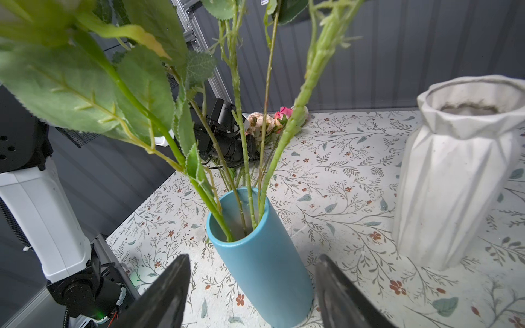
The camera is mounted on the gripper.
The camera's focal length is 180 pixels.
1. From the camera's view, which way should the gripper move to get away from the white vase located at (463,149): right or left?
left
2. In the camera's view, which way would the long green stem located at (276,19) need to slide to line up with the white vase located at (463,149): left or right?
right
